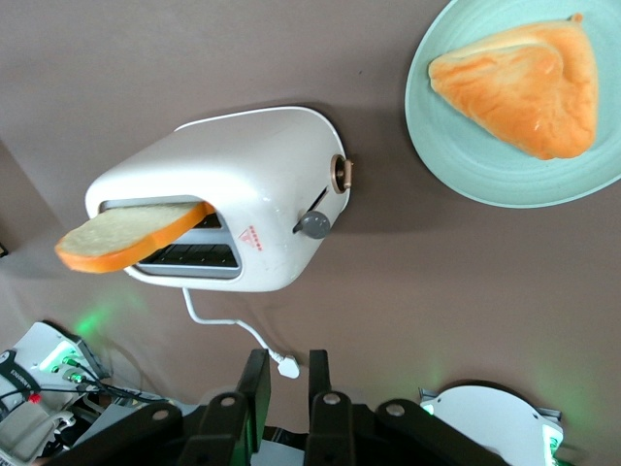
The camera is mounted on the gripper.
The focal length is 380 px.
A string stretched from the spot at pixel (24, 44) to the toaster button seen at (314, 224) would measure 48.9 centimeters.
The camera sees the toaster button seen at (314, 224) at a depth of 29.1 centimeters.
In this image, the depth of the spot at pixel (93, 397) is roughly 107.9 centimeters.
